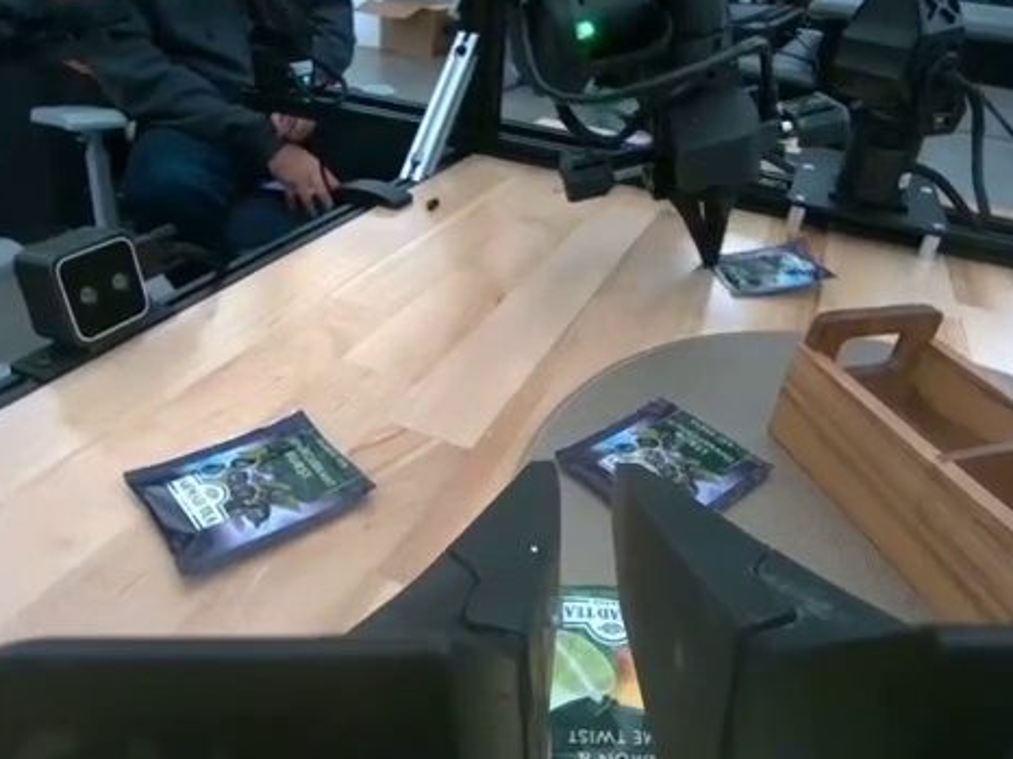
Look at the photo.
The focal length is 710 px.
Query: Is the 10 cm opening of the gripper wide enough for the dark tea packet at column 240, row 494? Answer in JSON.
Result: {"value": true}
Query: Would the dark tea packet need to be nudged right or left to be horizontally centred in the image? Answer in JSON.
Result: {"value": "right"}
